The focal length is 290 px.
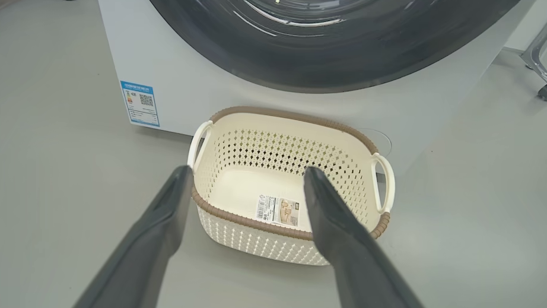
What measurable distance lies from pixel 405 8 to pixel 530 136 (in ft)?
2.484

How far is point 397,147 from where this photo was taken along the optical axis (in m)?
0.554

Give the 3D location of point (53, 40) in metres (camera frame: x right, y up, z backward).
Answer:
(-0.690, 0.355, -0.814)

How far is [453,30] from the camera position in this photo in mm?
340

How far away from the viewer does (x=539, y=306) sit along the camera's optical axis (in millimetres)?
512

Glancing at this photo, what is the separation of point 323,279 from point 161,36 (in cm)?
46.3

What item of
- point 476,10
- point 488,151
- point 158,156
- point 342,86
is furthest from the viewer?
point 488,151

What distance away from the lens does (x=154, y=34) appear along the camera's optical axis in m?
0.429

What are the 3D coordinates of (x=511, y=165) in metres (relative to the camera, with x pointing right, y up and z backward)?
(0.580, -0.027, -0.743)

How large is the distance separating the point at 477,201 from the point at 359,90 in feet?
1.303

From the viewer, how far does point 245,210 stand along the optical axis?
1.758 feet

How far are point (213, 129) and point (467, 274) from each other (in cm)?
50.1

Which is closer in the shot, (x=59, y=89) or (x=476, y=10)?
(x=476, y=10)

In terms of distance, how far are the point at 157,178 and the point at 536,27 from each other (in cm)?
129.6

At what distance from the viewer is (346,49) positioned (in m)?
0.377

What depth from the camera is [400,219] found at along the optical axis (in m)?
0.582

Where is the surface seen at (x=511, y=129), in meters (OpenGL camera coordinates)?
(0.667, 0.071, -0.844)

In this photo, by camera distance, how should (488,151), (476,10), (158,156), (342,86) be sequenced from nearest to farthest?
1. (476,10)
2. (342,86)
3. (158,156)
4. (488,151)

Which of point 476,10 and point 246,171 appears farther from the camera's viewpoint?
point 246,171

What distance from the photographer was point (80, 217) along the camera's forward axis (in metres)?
0.481

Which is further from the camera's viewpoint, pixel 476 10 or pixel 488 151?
pixel 488 151

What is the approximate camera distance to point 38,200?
0.487 meters

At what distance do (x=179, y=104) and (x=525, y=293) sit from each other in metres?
0.693
